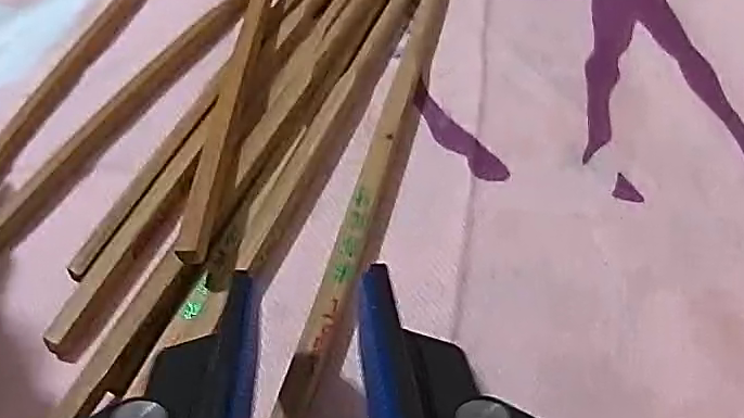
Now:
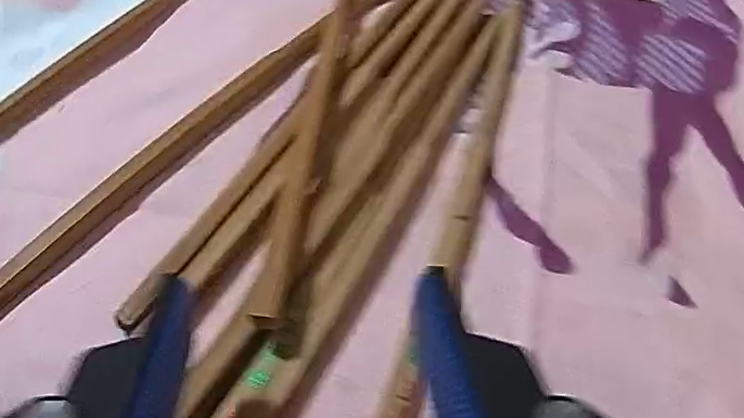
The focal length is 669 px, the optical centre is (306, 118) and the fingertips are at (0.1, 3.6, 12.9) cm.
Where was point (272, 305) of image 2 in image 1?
[198, 239]
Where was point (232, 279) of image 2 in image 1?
[171, 225]
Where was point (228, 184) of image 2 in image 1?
[166, 136]
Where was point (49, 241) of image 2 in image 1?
[11, 210]
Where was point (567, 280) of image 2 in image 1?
[503, 187]
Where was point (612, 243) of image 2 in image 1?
[552, 147]
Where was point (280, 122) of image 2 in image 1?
[217, 74]
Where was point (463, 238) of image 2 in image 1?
[392, 156]
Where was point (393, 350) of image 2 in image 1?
[321, 275]
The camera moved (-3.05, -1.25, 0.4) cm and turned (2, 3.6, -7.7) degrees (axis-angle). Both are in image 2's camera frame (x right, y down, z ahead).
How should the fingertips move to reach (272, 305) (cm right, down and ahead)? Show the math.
Match in image 1: (198, 239)
Lens distortion: small
With the camera's turn undone = (198, 239) rotated by (-2, -3.6, 7.7) degrees = (136, 246)
Disparity in x = 136 - 272 = -136 px
Pixels from centre = 136 - 306 = -170 px
Depth = (focal length × move right - pixels from centre × move ahead) / disparity = (669 × (-3.05) - (-170) × 0.4) / (-136) = (-2040.45 - (-68)) / (-136) = -1972.45 / (-136) = 14.5 cm
Right of the camera ≈ -0.7 cm
Down from the camera ≈ 4.2 cm
From the fingertips = (right, down, depth) - fingertips = (-0.7, 4.2, 14.5) - (0.1, 3.6, 12.9) = (-0.8, 0.6, 1.6) cm
Is that point where the fingertips would close? maybe
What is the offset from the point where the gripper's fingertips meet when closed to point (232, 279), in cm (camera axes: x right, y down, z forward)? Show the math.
Match in image 1: (171, 225)
Lens distortion: small
With the camera's turn undone = (171, 225) rotated by (-2, -3.6, 7.7) degrees = (111, 229)
Disparity in x = 111 - 232 = -121 px
Pixels from centre = 111 - 306 = -195 px
Depth = (focal length × move right - pixels from centre × move ahead) / disparity = (669 × (-3.05) - (-195) × 0.4) / (-121) = (-2040.45 - (-78)) / (-121) = -1962.45 / (-121) = 16.2 cm
Right of the camera = (x - centre x) × depth / focal length = (232 - 306) × 16.2 / 669 = -1.8 cm
Down from the camera = (y - centre y) × depth / focal length = (279 - 118) × 16.2 / 669 = 3.9 cm
From the fingertips = (right, down, depth) - fingertips = (-1.8, 3.9, 16.2) - (0.1, 3.6, 12.9) = (-1.9, 0.3, 3.3) cm
Is that point where the fingertips would close? no
